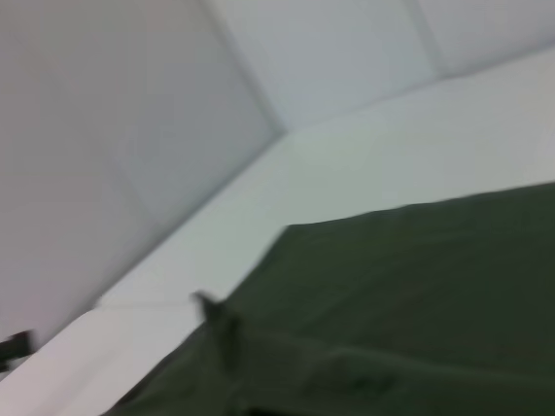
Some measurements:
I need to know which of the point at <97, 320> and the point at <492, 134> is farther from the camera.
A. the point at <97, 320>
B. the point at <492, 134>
A.
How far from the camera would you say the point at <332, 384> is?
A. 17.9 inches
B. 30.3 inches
A.
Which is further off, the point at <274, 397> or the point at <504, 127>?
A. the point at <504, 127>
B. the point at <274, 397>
A.
